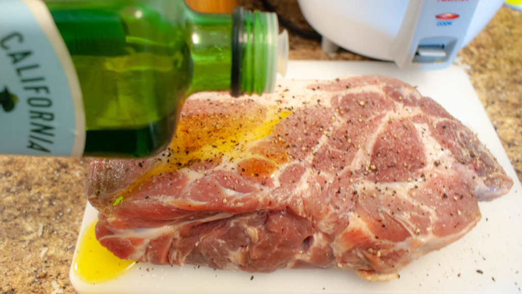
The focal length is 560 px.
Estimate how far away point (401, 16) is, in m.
0.349
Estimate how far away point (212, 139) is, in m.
0.305
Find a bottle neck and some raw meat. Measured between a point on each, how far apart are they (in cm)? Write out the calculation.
Bottle neck: at (236, 51), depth ≈ 23.7 cm
Raw meat: at (298, 182), depth ≈ 28.8 cm
Difference in the image plane ≈ 6.6 cm
Depth difference = 28.8 - 23.7 = 5.1 cm
Total distance = √(difference in the image plane² + depth difference²) = √(6.6² + 5.1²) = 8.3 cm
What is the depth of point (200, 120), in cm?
31.3
